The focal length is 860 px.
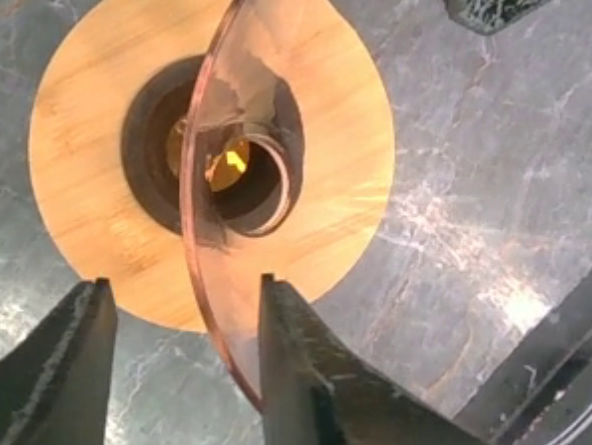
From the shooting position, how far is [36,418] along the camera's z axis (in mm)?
85

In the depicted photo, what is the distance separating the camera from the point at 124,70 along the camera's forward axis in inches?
10.69

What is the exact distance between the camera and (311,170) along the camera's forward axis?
0.29 metres

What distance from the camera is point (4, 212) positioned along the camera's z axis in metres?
0.40

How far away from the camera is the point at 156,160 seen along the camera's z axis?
0.28m

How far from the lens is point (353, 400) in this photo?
0.09 m

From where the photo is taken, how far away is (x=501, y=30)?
18.8 cm
